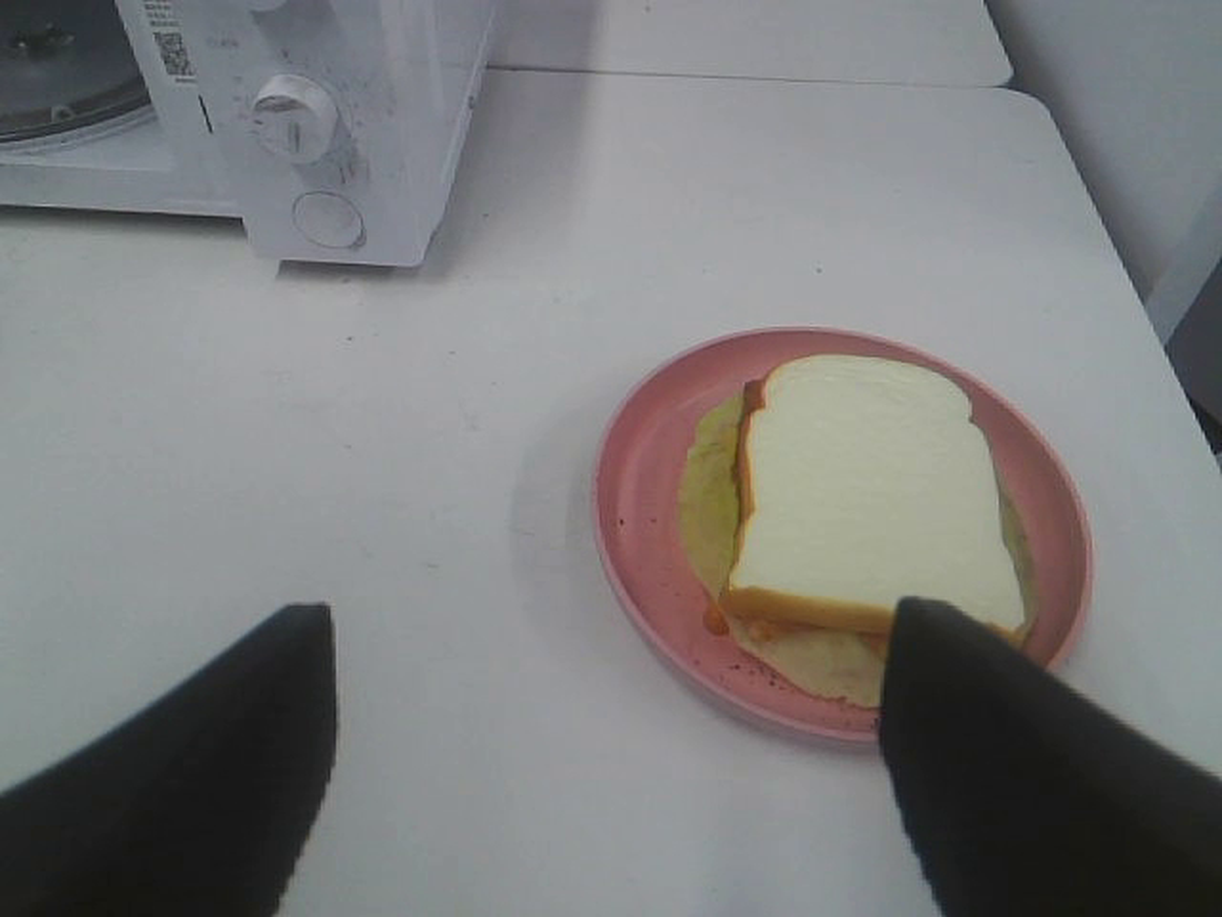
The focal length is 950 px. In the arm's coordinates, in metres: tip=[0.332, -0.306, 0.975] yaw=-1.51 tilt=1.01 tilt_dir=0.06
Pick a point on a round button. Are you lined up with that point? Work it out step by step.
Round button: pixel (329, 220)
Spot straight below the gripper: below the picture
Gap right in the picture: about -0.138 m
Gap up in the picture: about 0.342 m
Picture right, in the arm's axes = (cos(yaw), sin(yaw)) = (cos(-1.51), sin(-1.51)) = (0.061, -0.998)
Picture up, in the arm's axes = (-sin(yaw), cos(yaw)) = (0.998, 0.061)
Move = gap right * picture right + gap up * picture up = -0.138 * (0.061, -0.998) + 0.342 * (0.998, 0.061) = (0.333, 0.159) m
Target = tip + move = (0.332, -0.306) + (0.333, 0.159) = (0.665, -0.147) m
Length of the move = sqrt(0.333^2 + 0.159^2) = 0.369 m
Lined up (within 0.02 m)? 0.369 >= 0.02, so no
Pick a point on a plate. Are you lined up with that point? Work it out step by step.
Plate: pixel (642, 453)
Spot straight below the gripper: below the picture
Gap right in the picture: about 0.025 m
Gap up in the picture: about 0.208 m
Picture right, in the arm's axes = (cos(yaw), sin(yaw)) = (cos(-1.51), sin(-1.51)) = (0.061, -0.998)
Picture up, in the arm's axes = (-sin(yaw), cos(yaw)) = (0.998, 0.061)
Move = gap right * picture right + gap up * picture up = 0.025 * (0.061, -0.998) + 0.208 * (0.998, 0.061) = (0.209, -0.012) m
Target = tip + move = (0.332, -0.306) + (0.209, -0.012) = (0.541, -0.318) m
Length of the move = sqrt(0.209^2 + (-0.012)^2) = 0.209 m
Lined up (within 0.02 m)? 0.209 >= 0.02, so no
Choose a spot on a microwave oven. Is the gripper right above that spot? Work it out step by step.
Microwave oven: pixel (308, 119)
Spot straight below the gripper: below the picture
Gap right in the picture: about -0.132 m
Gap up in the picture: about 0.332 m
Picture right, in the arm's axes = (cos(yaw), sin(yaw)) = (cos(-1.51), sin(-1.51)) = (0.061, -0.998)
Picture up, in the arm's axes = (-sin(yaw), cos(yaw)) = (0.998, 0.061)
Move = gap right * picture right + gap up * picture up = -0.132 * (0.061, -0.998) + 0.332 * (0.998, 0.061) = (0.323, 0.152) m
Target = tip + move = (0.332, -0.306) + (0.323, 0.152) = (0.655, -0.154) m
Length of the move = sqrt(0.323^2 + 0.152^2) = 0.357 m
Lined up (within 0.02 m)? 0.357 >= 0.02, so no
